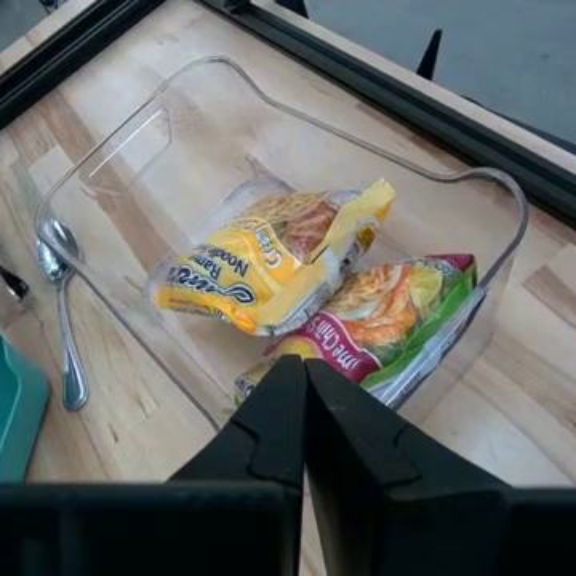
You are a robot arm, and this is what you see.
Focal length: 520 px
**how wide would u say the yellow pack is
Report lengths in centimeters.**
Best guess: 12 centimeters.

**I'd like to know which is nearer the camera: the spoon near [55, 266] or the yellow pack.**
The yellow pack is closest.

